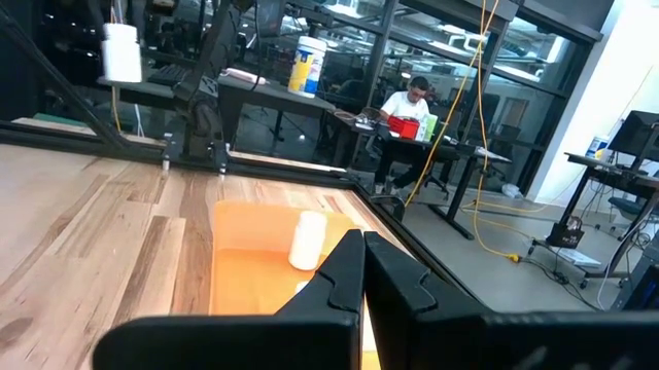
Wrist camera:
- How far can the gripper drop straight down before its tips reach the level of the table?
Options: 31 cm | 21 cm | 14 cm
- 21 cm
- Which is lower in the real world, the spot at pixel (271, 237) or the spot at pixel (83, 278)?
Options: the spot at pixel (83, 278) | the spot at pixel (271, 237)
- the spot at pixel (83, 278)
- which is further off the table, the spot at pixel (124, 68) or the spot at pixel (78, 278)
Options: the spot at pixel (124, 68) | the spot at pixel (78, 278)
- the spot at pixel (124, 68)
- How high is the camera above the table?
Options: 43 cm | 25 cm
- 25 cm
